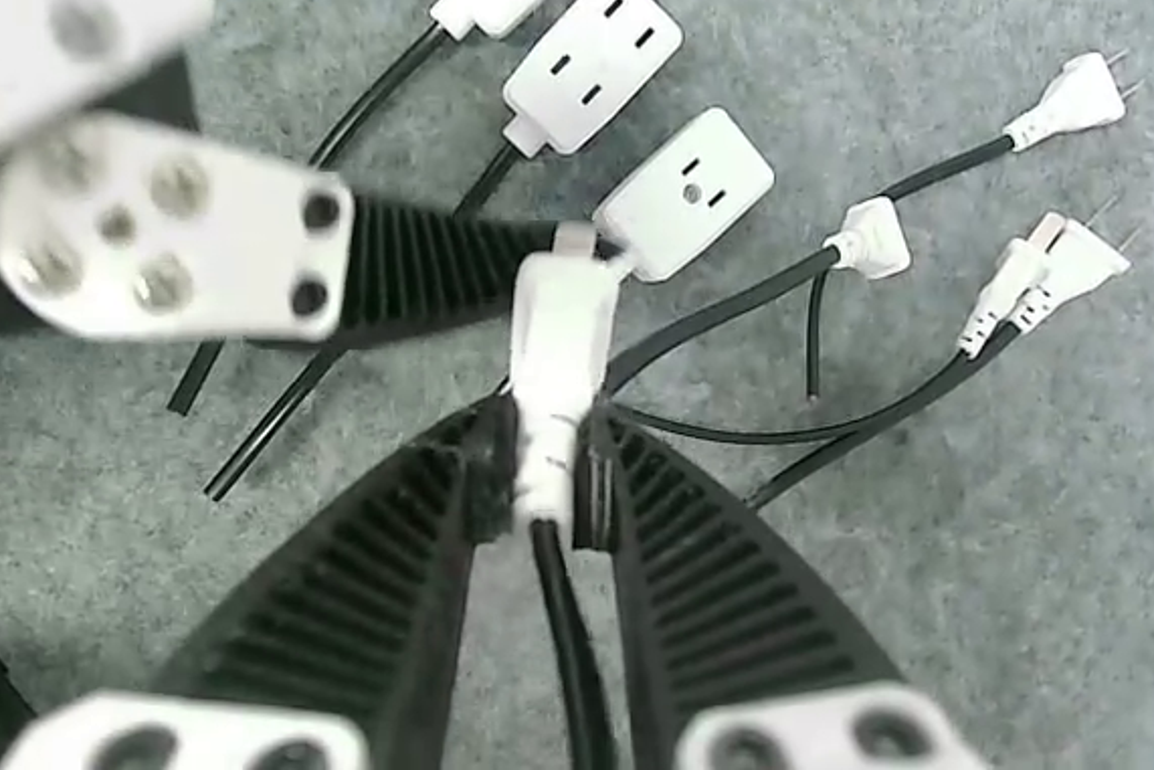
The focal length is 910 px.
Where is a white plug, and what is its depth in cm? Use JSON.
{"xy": [704, 178], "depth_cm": 26.0}
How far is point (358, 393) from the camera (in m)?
0.26
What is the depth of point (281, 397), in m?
0.25
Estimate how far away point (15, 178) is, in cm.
8.4
